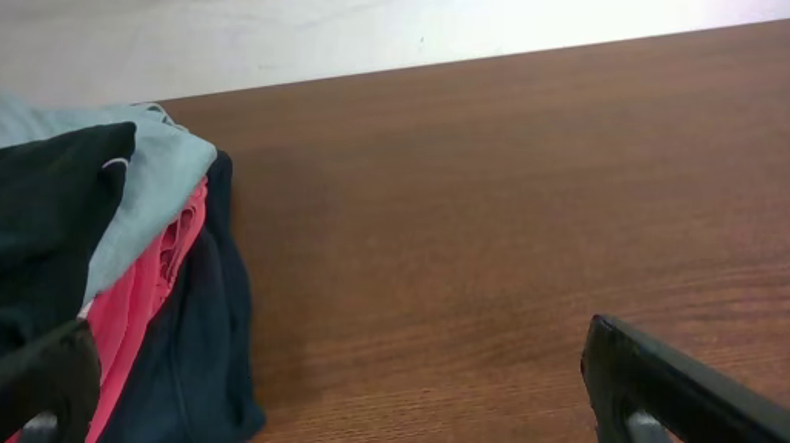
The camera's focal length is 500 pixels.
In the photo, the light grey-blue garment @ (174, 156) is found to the left of the gripper.
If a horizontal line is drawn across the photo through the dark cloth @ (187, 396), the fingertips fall above it.
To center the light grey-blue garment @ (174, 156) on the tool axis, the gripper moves 9.1cm to the left and 4.1cm down.
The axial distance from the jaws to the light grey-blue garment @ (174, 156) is 17.4cm.
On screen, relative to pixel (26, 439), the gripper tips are higher.
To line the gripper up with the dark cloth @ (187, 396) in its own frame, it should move 7.1cm to the left and 12.0cm down.
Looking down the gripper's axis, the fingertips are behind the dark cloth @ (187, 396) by 8.6cm.
